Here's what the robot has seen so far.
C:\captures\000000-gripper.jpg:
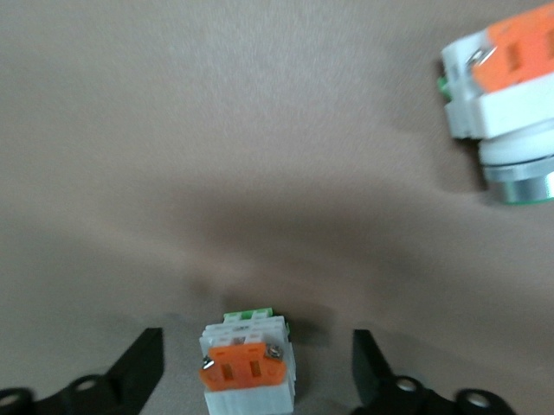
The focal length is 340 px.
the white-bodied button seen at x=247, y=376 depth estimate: 137 mm
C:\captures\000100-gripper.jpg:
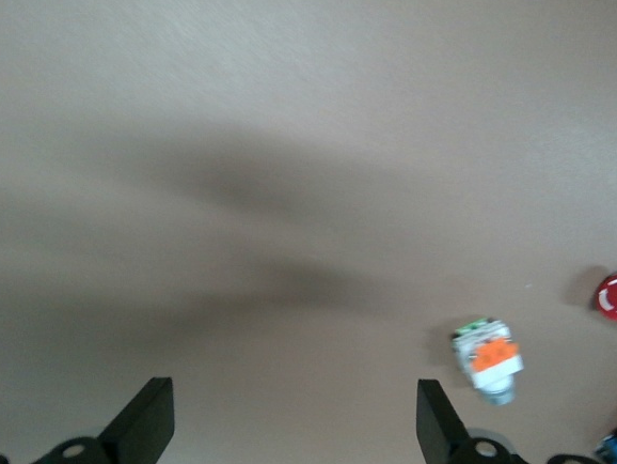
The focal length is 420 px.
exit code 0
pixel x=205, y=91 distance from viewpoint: 238 mm
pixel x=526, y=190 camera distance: 287 mm
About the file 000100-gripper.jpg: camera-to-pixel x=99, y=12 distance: 219 mm
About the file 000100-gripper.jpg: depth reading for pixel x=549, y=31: 254 mm
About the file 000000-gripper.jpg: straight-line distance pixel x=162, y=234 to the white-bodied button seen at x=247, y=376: 73 mm
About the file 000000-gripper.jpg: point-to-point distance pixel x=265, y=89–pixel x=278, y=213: 53 mm
